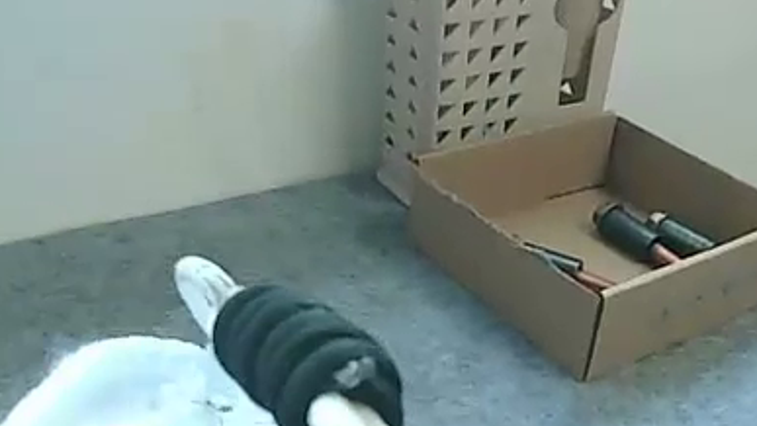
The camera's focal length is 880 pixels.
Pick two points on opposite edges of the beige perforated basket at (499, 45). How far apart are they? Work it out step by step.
Physical size ≈ 16.5 cm
Edge pixels: (384, 61), (609, 64)
Size in the image = √((609 − 384)² + (64 − 61)²) = 225 px
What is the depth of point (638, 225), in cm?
58.4
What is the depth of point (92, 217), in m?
0.541
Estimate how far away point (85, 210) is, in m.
0.536
